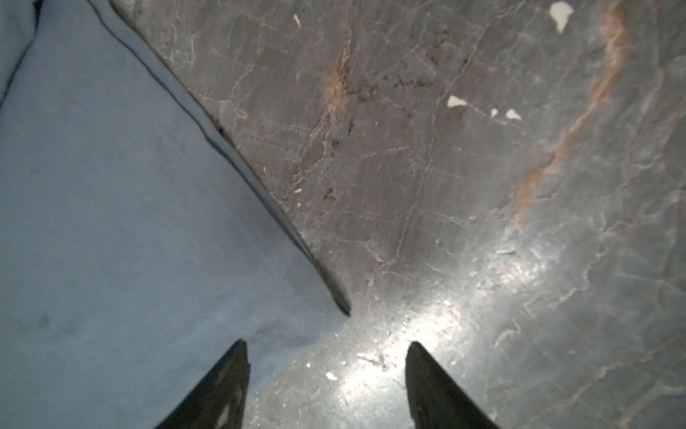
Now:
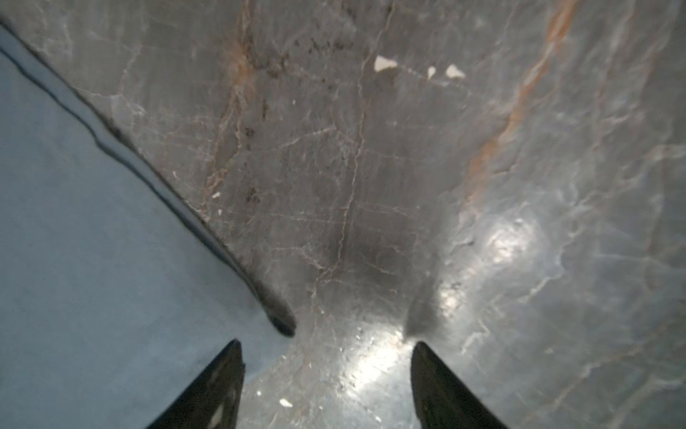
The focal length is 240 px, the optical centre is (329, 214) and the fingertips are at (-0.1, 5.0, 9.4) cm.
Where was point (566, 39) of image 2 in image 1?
[606, 100]
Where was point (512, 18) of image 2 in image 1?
[564, 79]
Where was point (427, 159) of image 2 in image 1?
[482, 181]
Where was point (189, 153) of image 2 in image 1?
[280, 154]
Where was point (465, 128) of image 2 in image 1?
[517, 160]
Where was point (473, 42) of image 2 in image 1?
[530, 93]
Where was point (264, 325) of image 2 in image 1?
[327, 303]
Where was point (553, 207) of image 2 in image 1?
[584, 231]
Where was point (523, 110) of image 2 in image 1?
[566, 150]
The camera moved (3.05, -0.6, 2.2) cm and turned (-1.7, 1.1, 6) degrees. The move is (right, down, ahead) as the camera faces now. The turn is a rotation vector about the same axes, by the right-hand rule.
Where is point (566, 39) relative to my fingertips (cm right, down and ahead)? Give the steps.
Same point in image 1: (606, 100)
Lens distortion: small, but non-square pixels can throw off triangulation
Depth by eye ~ 7.7 cm
Right of the camera ~ 7.6 cm
Down from the camera ~ -5.2 cm
Offset = (right, down, depth) - fingertips = (7.6, -5.2, 7.7) - (-0.1, 5.0, 9.4) = (7.7, -10.2, -1.7) cm
Would closing now pinch that exact spot? no
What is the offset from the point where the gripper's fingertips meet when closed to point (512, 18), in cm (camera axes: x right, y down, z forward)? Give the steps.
Same point in image 1: (564, 79)
Lens distortion: small
Corrected for the turn = (564, 79) rotated by (1.7, -1.1, -6) degrees = (544, 48)
Disparity in x = 544 - 512 = 32 px
Pixels from centre = 544 - 329 = 215 px
Depth = (focal length * move right - pixels from centre * move ahead) / disparity = (240 * 3.05 - 215 * 2.2) / 32 = (732 - 473) / 32 = 259 / 32 = 8.1 cm
Right of the camera ~ 6.2 cm
Down from the camera ~ -6.2 cm
Offset = (right, down, depth) - fingertips = (6.2, -6.2, 8.1) - (-0.1, 5.0, 9.4) = (6.3, -11.2, -1.3) cm
Would closing now pinch that exact spot? no
